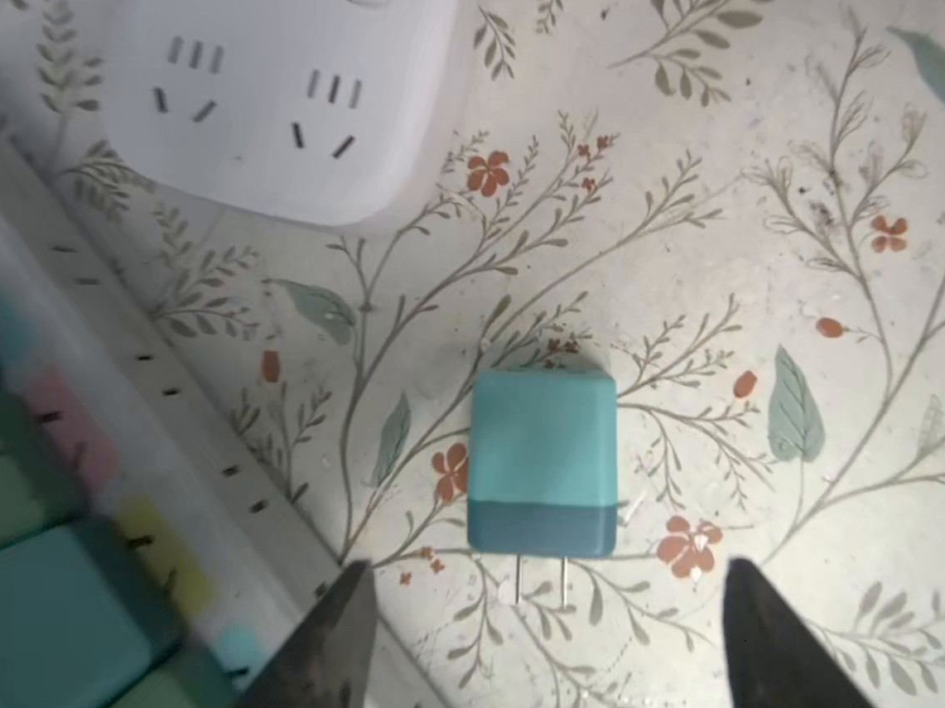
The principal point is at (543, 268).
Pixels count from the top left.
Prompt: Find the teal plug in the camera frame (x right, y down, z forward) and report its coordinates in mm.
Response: (-1, 48, 151)

